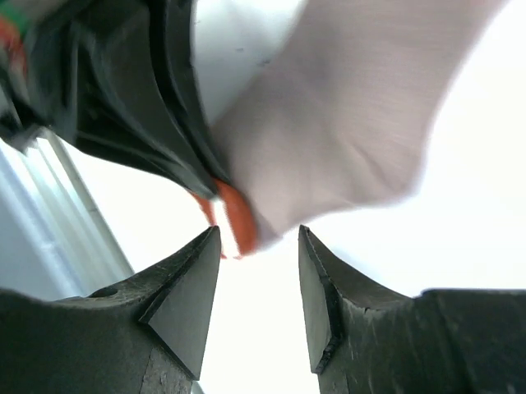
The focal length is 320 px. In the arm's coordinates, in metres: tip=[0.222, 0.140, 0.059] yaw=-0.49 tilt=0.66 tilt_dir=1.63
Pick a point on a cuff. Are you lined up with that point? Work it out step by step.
Cuff: at (237, 215)
Where the gripper would land if lowered straight down: (295, 199)
Error right in the image ≈ -0.029 m
Error up in the image ≈ -0.007 m
Image right, in the arm's axes = (cos(yaw), sin(yaw)) = (cos(-0.49), sin(-0.49)) = (0.882, -0.471)
Image up, in the arm's axes = (-sin(yaw), cos(yaw)) = (0.471, 0.882)
Move = error right · image right + error up · image up = -0.029 · (0.882, -0.471) + (-0.007) · (0.471, 0.882) = (-0.029, 0.007) m
Target = tip + move = (0.222, 0.140) + (-0.029, 0.007) = (0.193, 0.147) m
Distance to move = √((-0.029)² + 0.007²) = 0.030 m
Lined up (within 0.02 m)? 0.030 ≥ 0.02, so no
